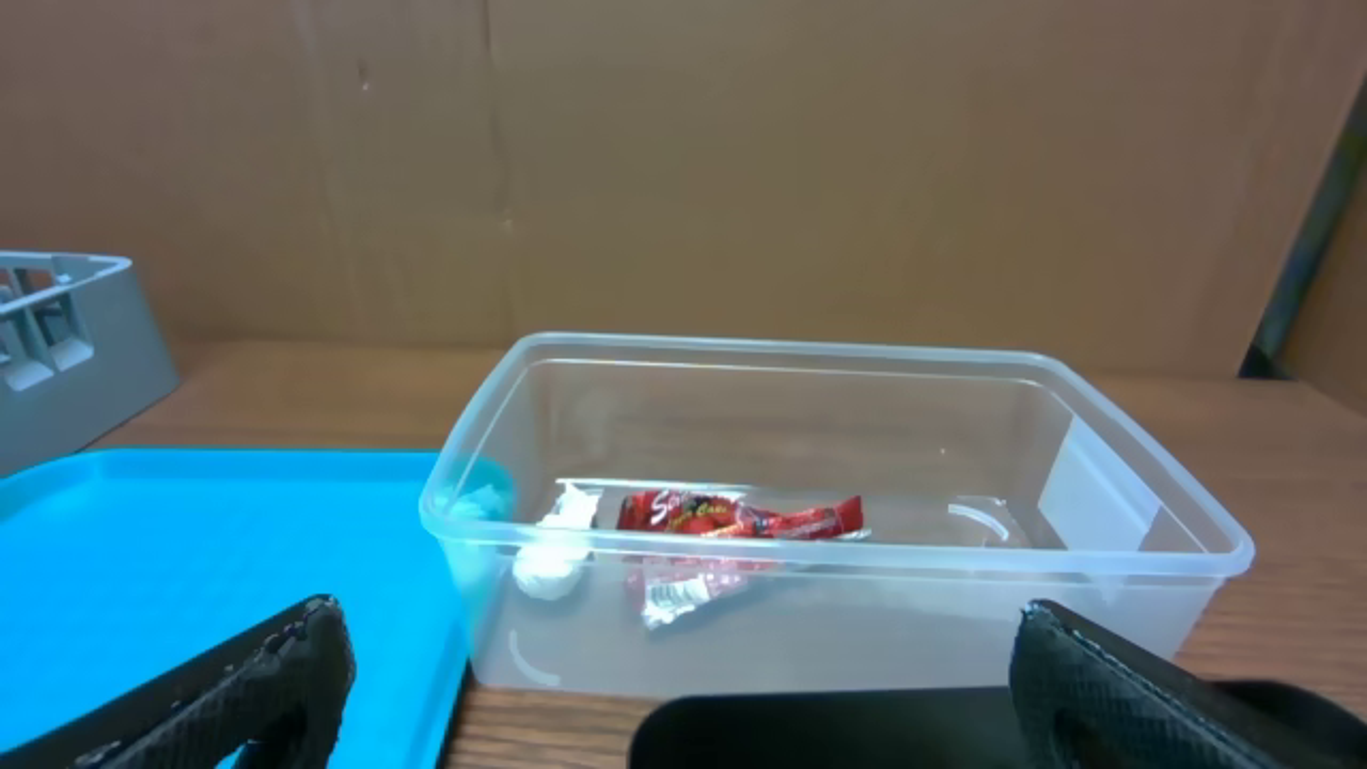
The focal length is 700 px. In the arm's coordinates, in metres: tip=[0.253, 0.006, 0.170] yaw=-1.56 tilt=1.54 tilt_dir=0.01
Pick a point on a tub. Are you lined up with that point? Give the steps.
Tub: pixel (831, 374)
Where the gripper would land if lowered straight down: below the picture
Error right in the picture ≈ 0.092 m
Error up in the picture ≈ 0.304 m
Picture right, in the arm's axes = (cos(yaw), sin(yaw)) = (cos(-1.56), sin(-1.56)) = (0.011, -1.000)
Picture up, in the arm's axes = (-sin(yaw), cos(yaw)) = (1.000, 0.011)
Move = error right × picture right + error up × picture up = 0.092 × (0.011, -1.000) + 0.304 × (1.000, 0.011) = (0.305, -0.089) m
Target = tip + move = (0.253, 0.006) + (0.305, -0.089) = (0.558, -0.083) m
Distance to move = √(0.305² + (-0.089)²) = 0.318 m
Lined up (within 0.02 m)? 0.318 ≥ 0.02, so no
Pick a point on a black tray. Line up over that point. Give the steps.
Black tray: pixel (857, 733)
Where the gripper would land if lowered straight down: below the picture
Error right in the picture ≈ 0.071 m
Error up in the picture ≈ 0.103 m
Picture right, in the arm's axes = (cos(yaw), sin(yaw)) = (cos(-1.56), sin(-1.56)) = (0.011, -1.000)
Picture up, in the arm's axes = (-sin(yaw), cos(yaw)) = (1.000, 0.011)
Move = error right × picture right + error up × picture up = 0.071 × (0.011, -1.000) + 0.103 × (1.000, 0.011) = (0.104, -0.070) m
Target = tip + move = (0.253, 0.006) + (0.104, -0.070) = (0.357, -0.064) m
Distance to move = √(0.104² + (-0.070)²) = 0.125 m
Lined up to begin with (within 0.02 m)? 0.125 ≥ 0.02, so no
